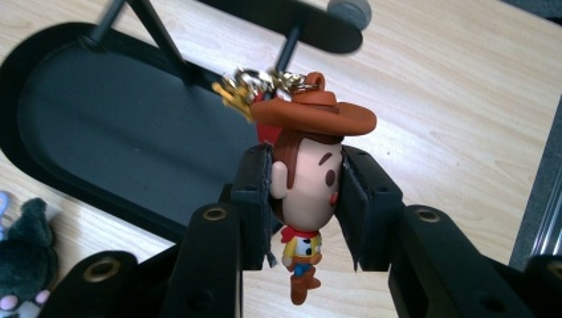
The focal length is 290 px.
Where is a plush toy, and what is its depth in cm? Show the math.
Position in the image: (28, 256)
Opposite edges: (28, 202), (28, 300)
Size in pixels = 300 - 202 = 98 px
Actual size ≈ 8.1 cm
Depth = focal length × actual size / size in pixels = 290 × 8.1 / 98 = 24.0 cm
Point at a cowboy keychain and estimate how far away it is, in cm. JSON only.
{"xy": [317, 119], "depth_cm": 8.1}
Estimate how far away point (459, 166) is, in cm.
30.1
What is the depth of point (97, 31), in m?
0.107
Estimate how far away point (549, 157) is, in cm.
99.5
